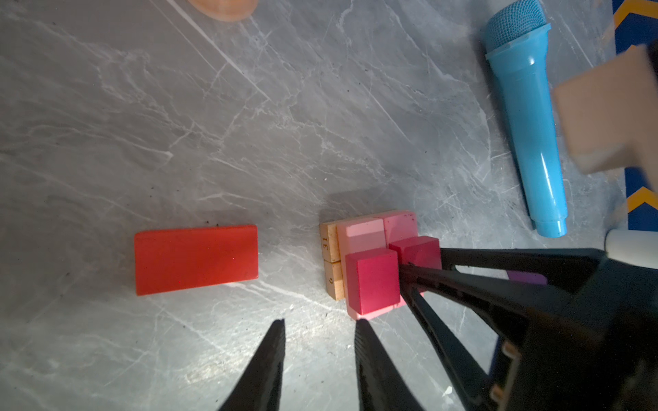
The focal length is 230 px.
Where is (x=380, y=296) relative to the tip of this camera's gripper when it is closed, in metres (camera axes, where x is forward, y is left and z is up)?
(0.043, -0.037, -0.002)

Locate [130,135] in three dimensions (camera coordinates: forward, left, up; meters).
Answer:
(0.127, 0.105, 0.034)

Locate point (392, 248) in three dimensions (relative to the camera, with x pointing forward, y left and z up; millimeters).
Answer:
(156, -48, -29)

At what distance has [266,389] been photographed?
64 millimetres

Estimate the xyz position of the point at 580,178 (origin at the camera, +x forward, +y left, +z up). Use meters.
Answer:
(0.335, -0.378, 0.031)

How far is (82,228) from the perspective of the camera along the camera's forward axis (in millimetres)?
119

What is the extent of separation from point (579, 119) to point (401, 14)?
0.185 m

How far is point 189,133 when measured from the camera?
139 millimetres

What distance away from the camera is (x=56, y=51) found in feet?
0.380

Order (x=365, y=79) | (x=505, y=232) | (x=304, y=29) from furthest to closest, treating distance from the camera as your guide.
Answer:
(x=505, y=232) > (x=365, y=79) > (x=304, y=29)

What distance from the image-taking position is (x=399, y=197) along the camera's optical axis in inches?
7.90

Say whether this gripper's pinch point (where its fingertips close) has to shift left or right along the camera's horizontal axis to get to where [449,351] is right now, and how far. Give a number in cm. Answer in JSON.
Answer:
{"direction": "right", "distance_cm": 6.5}

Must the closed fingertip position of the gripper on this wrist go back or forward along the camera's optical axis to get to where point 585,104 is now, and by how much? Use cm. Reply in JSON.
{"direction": "back", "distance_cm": 2.0}

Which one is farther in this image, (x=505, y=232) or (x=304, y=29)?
(x=505, y=232)

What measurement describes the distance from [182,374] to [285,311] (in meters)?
0.066

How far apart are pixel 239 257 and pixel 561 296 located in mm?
143

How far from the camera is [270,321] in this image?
156 mm

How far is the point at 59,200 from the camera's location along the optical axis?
0.379 feet

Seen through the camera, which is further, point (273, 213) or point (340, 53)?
point (340, 53)

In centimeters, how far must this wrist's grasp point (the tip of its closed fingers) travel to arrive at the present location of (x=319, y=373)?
10.2

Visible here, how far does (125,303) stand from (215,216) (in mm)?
62

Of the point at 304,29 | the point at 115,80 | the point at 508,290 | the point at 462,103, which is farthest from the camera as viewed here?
the point at 462,103

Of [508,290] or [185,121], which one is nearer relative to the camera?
[508,290]

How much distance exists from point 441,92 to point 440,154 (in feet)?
0.186

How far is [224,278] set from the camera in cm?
13.1

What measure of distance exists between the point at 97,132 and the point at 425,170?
9.23 inches

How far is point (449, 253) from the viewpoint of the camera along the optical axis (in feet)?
0.510
